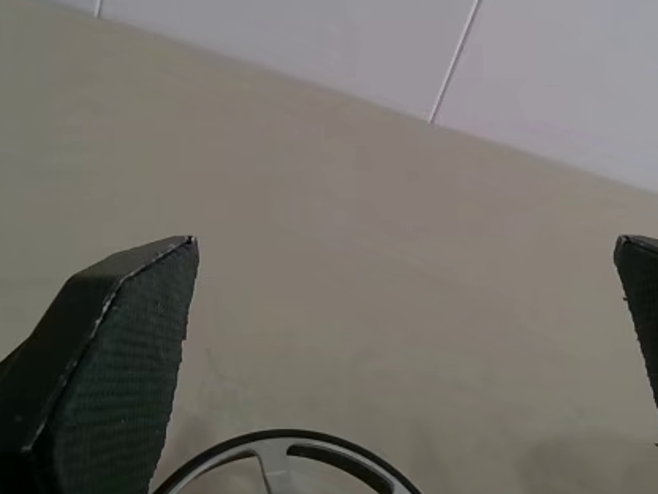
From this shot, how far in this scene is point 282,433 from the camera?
6.54 inches

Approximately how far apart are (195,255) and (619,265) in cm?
7.0

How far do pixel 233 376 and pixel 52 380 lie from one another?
16.7 cm

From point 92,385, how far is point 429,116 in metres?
0.672

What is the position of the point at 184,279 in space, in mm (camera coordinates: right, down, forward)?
(-23, 5, 102)

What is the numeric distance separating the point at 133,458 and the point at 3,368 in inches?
0.83

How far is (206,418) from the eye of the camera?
8.15 inches

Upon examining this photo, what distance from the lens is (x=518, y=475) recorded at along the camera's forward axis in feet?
0.744

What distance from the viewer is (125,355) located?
0.252 feet

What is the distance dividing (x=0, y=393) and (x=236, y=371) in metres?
0.169

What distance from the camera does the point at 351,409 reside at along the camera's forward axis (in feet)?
0.765

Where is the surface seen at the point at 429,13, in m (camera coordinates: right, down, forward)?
(0.108, -0.252, 0.651)

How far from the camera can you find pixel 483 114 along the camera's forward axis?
2.311 feet

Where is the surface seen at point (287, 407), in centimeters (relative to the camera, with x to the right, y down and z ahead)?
(-1.4, 5.6, 22.3)

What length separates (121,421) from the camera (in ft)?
0.249

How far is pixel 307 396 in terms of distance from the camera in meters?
0.231

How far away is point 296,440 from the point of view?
162 millimetres
